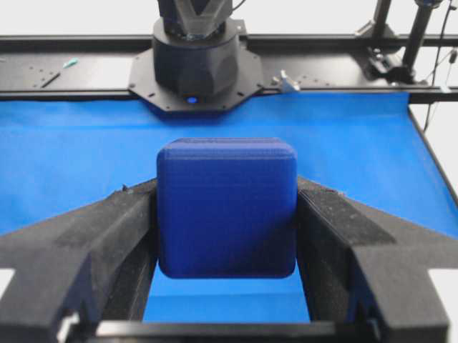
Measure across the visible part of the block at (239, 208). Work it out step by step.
Physical span ≈ 4.6 cm
Endpoints: (157, 208), (295, 208)
Span in pixels = 295 − 157 = 138 px
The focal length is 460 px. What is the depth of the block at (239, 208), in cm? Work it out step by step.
Depth = focal length × physical span ÷ span in pixels = 460 × 4.6 ÷ 138 = 15.3 cm
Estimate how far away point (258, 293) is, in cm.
43.8
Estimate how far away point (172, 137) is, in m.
0.60
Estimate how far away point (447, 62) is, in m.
0.77
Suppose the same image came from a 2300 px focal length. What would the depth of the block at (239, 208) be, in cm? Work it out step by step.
Depth = focal length × physical span ÷ span in pixels = 2300 × 4.6 ÷ 138 = 76.7 cm
